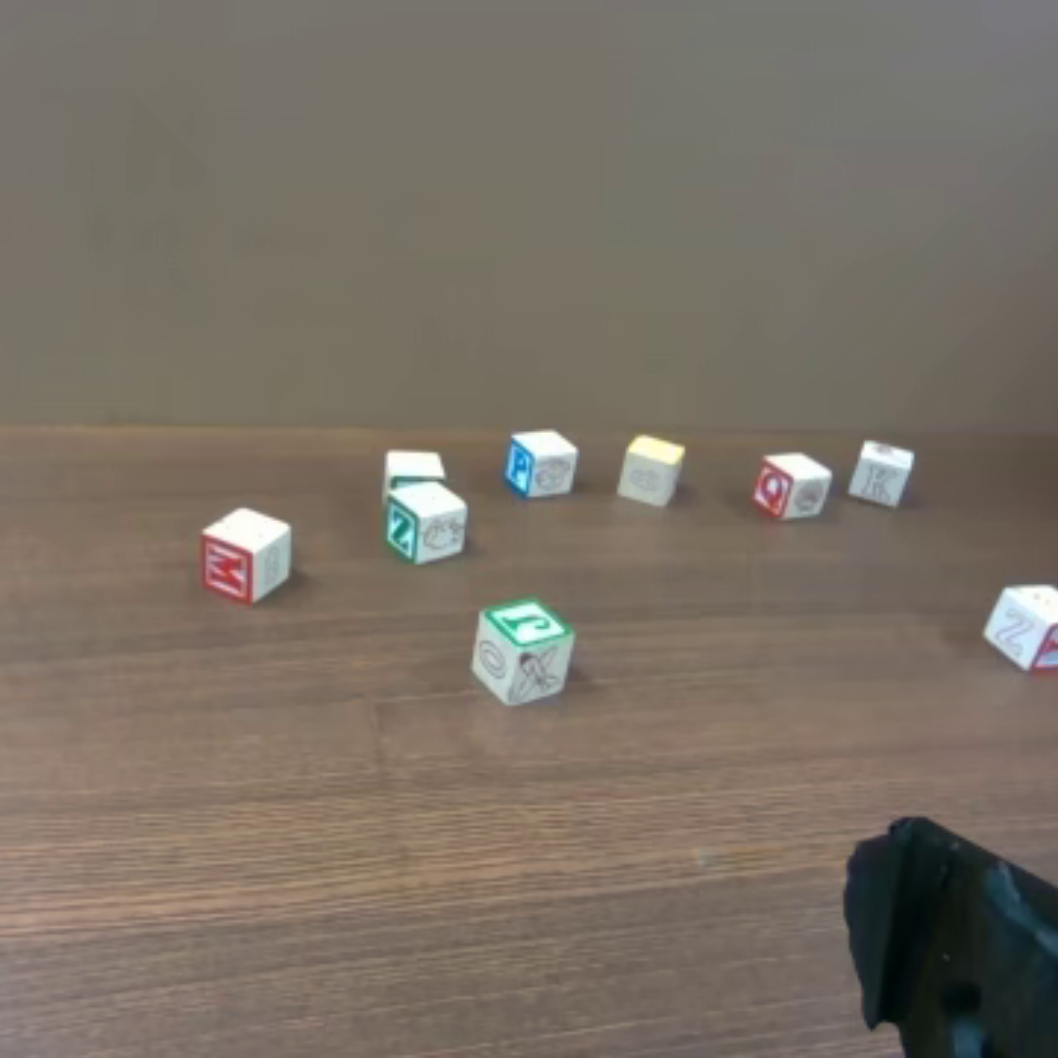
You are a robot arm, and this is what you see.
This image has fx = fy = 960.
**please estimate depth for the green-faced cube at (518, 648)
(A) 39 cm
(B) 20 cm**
(A)

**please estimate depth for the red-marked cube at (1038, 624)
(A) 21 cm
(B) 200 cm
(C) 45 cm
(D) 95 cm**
(C)

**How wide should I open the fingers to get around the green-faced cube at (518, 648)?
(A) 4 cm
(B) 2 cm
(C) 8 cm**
(A)

